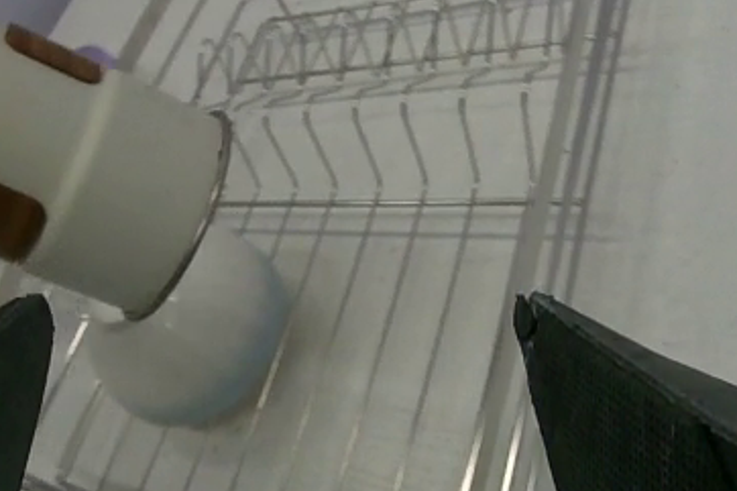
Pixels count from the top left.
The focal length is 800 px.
- left or right from the fingertips to the white bowl located at (x=182, y=365): left
- the white bowl located at (x=182, y=365) depth along approach from the fingertips: 11.2 centimetres
